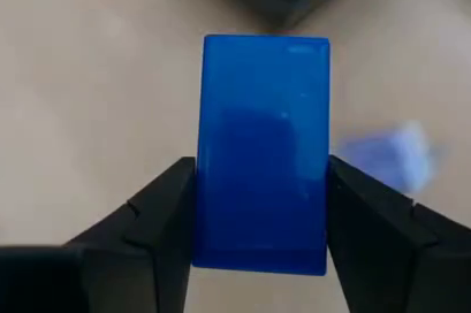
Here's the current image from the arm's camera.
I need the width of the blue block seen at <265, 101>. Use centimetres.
about 3.3 cm
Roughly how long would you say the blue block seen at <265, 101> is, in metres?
about 0.060 m
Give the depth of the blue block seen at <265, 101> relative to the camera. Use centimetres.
about 9.7 cm
